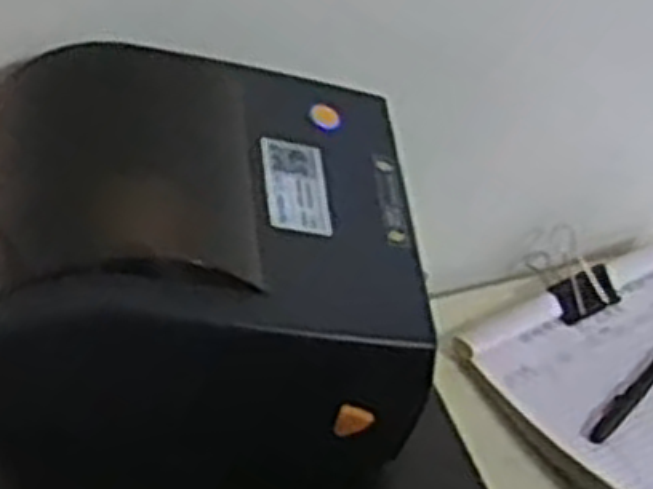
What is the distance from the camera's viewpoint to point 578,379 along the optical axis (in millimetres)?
830

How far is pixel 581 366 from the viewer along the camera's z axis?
840 mm

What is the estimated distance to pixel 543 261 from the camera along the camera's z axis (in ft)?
2.971

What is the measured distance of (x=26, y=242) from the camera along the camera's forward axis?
57.0 cm

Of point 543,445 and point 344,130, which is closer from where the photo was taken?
point 344,130

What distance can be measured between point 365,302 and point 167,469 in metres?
0.142

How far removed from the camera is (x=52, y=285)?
1.604 ft

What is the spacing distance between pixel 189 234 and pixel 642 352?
412 mm

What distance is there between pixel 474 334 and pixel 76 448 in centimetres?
35.6

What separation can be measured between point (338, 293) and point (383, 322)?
0.024 meters

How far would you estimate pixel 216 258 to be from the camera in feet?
1.885

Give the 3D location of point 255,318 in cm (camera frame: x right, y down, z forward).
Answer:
(-3.0, 3.2, 50.3)

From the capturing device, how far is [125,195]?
0.577 metres

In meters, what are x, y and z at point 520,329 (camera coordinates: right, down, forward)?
(0.139, 0.061, 0.854)

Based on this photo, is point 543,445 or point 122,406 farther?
point 543,445

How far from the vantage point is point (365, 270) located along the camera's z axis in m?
0.546

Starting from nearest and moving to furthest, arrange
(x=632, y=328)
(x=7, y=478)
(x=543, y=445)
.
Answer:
(x=7, y=478), (x=543, y=445), (x=632, y=328)

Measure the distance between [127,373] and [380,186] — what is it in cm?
15.9

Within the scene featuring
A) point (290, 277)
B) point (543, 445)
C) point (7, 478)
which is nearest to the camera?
point (290, 277)

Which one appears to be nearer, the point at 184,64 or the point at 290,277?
the point at 290,277

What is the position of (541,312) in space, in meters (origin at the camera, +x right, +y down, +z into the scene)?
(0.155, 0.049, 0.862)

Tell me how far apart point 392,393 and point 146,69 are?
0.204 m

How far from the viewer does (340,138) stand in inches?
23.28
